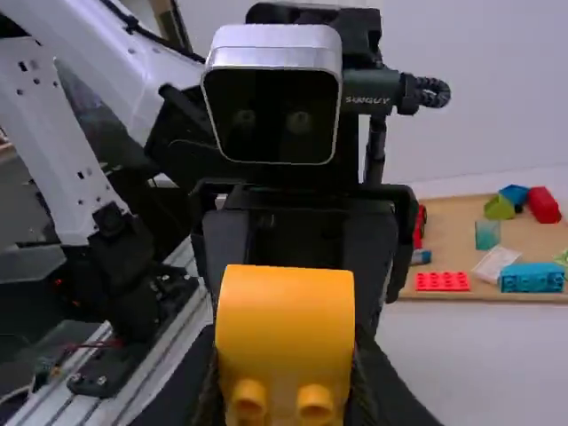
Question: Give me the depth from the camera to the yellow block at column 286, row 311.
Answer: 8.1 cm

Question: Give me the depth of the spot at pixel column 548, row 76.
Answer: 60.7 cm

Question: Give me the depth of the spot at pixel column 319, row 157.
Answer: 12.8 cm

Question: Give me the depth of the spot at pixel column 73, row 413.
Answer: 38.5 cm

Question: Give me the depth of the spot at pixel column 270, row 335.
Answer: 8.0 cm

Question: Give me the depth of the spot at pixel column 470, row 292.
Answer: 42.1 cm

